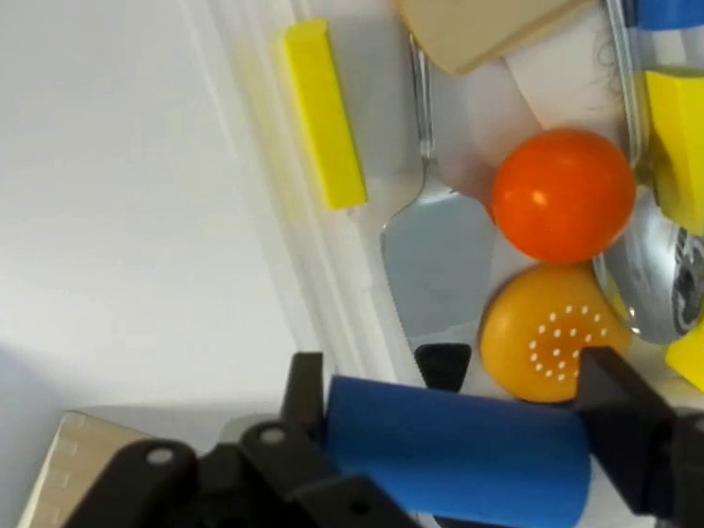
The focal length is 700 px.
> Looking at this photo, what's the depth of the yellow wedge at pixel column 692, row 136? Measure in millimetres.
Depth: 263 millimetres.
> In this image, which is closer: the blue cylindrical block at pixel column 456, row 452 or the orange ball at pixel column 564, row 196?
I'd say the blue cylindrical block.
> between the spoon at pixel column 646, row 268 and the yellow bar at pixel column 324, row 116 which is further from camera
Probably the spoon.
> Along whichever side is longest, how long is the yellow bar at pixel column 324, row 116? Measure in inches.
I'd guess 2.7 inches.
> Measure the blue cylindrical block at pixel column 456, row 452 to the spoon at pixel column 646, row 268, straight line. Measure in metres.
Around 0.190 metres.
